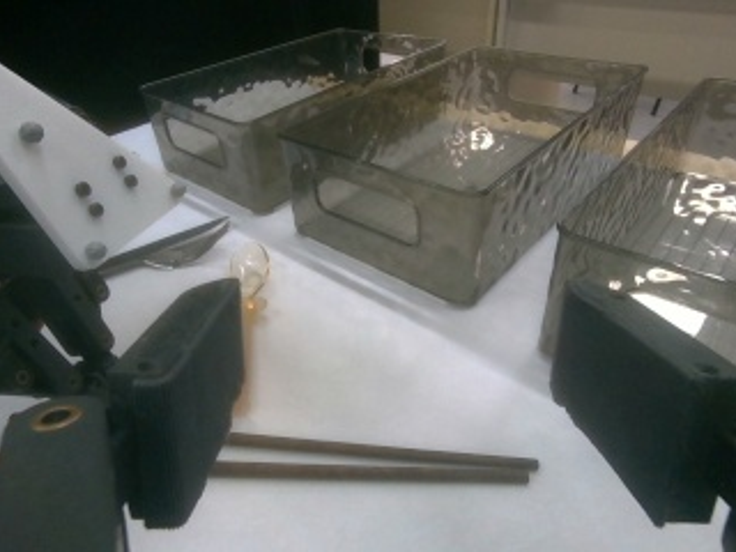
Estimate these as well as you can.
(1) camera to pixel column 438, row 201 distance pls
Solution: ~0.264 metres
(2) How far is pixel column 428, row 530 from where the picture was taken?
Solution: ~0.196 metres
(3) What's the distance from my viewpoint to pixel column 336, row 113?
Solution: ~0.363 metres
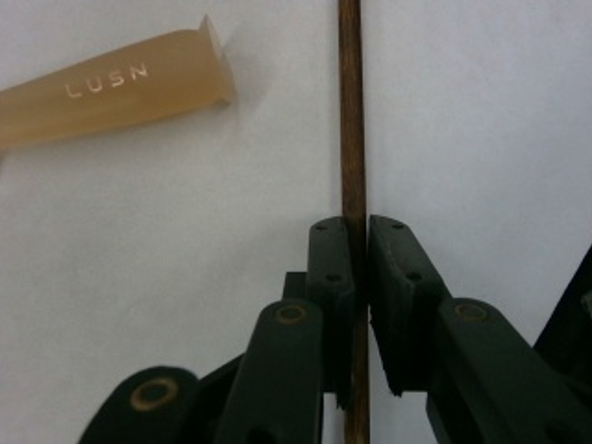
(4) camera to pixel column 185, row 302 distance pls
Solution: ~0.111 metres
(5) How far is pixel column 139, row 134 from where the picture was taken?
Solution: ~0.111 metres
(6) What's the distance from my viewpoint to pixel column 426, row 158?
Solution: ~0.110 metres
